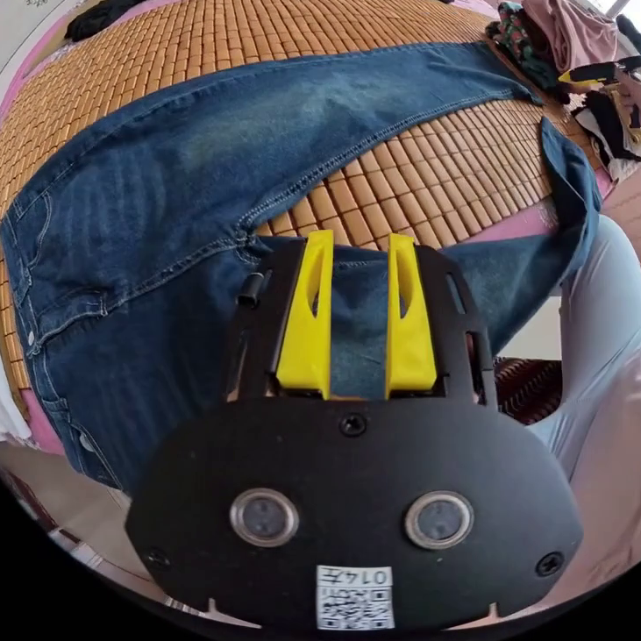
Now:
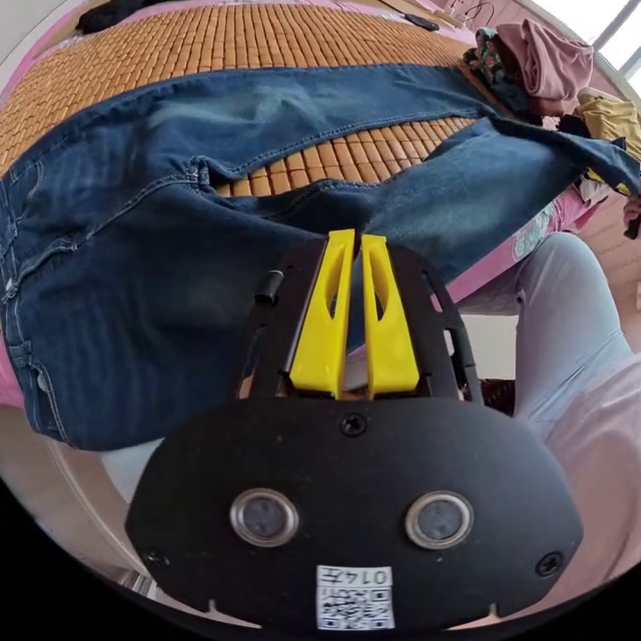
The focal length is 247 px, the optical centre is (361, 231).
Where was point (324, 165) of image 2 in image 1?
[381, 167]
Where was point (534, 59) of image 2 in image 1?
[563, 36]
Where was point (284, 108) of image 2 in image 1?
[330, 107]
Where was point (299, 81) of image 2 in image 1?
[336, 72]
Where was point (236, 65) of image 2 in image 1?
[259, 56]
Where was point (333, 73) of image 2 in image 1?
[367, 58]
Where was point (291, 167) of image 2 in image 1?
[349, 174]
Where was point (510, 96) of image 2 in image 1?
[538, 72]
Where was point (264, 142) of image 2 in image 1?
[318, 151]
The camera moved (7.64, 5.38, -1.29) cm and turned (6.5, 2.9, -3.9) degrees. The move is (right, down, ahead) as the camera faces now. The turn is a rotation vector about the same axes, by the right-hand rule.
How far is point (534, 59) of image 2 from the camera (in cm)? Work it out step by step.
Same point in image 1: (563, 36)
Lens distortion: too large to triangulate
Depth by eye ≈ 57.0 cm
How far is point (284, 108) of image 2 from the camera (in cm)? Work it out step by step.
Same point in image 1: (330, 107)
Lens distortion: too large to triangulate
Depth by eye ≈ 38.6 cm
